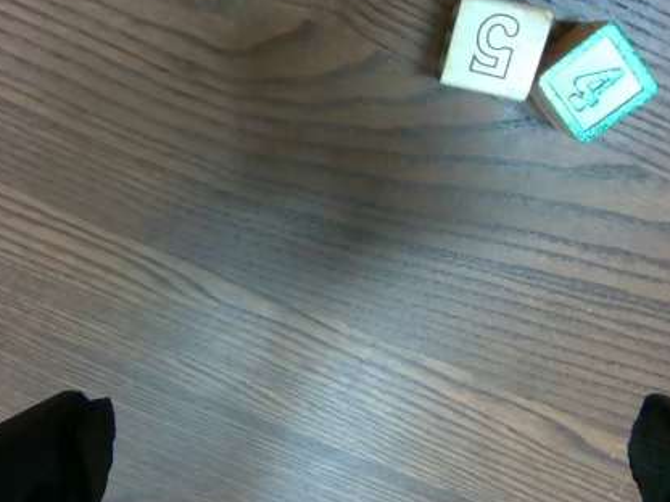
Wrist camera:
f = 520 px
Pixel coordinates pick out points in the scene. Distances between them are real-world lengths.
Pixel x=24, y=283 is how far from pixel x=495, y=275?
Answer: 231 mm
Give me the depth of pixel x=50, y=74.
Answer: 226 mm
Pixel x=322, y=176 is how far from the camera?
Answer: 227 mm
